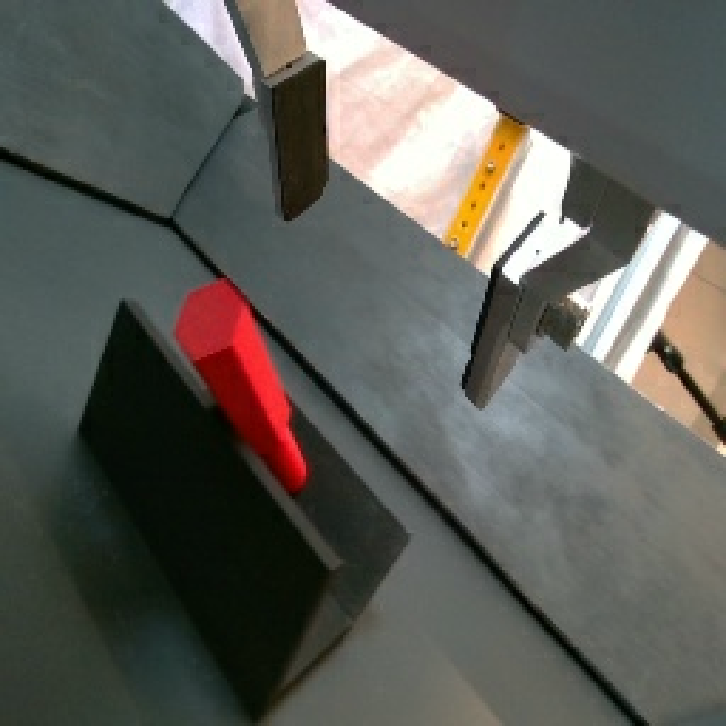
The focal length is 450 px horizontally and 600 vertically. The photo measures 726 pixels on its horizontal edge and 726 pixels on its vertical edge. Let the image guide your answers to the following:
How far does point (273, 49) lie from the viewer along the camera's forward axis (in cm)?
13.3

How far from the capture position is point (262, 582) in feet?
0.46

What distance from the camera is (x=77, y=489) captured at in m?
0.16

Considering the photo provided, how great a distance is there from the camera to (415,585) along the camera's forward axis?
0.25 metres

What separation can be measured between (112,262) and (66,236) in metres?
0.03

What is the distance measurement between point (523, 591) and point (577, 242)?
0.28m

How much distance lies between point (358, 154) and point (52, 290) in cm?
43.6

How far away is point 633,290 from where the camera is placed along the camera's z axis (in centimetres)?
45.4

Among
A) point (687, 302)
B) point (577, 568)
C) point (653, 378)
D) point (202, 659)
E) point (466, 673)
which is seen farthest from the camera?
point (687, 302)

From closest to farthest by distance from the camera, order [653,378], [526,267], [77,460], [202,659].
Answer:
[526,267], [202,659], [77,460], [653,378]

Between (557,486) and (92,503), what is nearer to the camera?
(92,503)

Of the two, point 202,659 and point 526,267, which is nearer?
point 526,267

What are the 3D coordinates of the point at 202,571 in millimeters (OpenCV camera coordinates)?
(-52, 53, 151)

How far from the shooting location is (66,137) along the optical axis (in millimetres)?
399

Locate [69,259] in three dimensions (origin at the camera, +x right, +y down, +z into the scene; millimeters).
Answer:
(-193, -54, 298)

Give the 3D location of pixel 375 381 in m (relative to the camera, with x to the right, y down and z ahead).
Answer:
(0.019, 0.010, 0.404)

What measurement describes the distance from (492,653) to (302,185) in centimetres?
21.5

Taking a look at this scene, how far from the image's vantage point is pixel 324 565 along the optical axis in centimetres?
12.8

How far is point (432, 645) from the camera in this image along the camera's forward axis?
22.1cm

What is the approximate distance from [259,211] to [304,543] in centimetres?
43.0

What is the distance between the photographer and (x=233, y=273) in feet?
1.52

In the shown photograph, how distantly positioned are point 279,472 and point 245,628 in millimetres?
59

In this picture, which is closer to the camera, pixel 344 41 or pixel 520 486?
pixel 520 486
